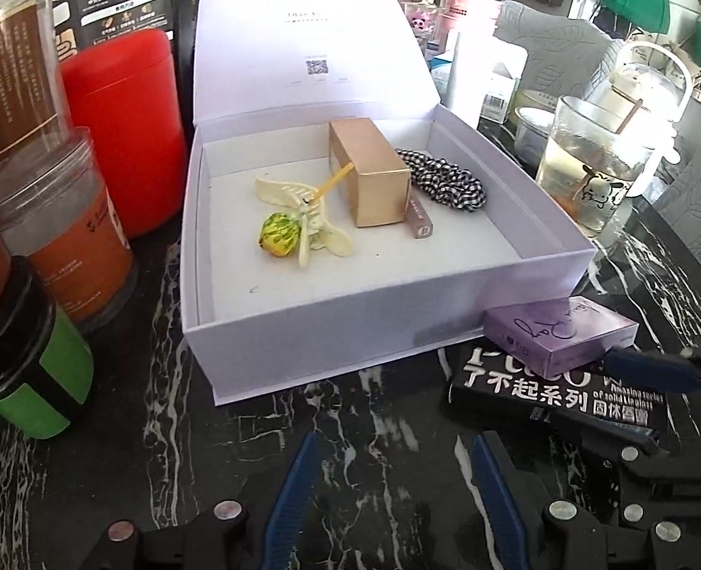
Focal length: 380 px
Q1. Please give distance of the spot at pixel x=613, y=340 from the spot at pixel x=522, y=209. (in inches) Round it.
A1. 5 inches

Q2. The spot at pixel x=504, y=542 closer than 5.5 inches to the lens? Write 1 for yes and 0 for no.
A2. 1

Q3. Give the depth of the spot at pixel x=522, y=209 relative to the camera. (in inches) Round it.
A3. 10 inches

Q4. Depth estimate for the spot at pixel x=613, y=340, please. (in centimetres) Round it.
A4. 17 centimetres

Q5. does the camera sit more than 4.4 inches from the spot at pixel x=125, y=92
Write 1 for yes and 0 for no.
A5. 1

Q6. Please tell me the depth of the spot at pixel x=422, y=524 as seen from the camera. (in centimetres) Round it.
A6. 14 centimetres

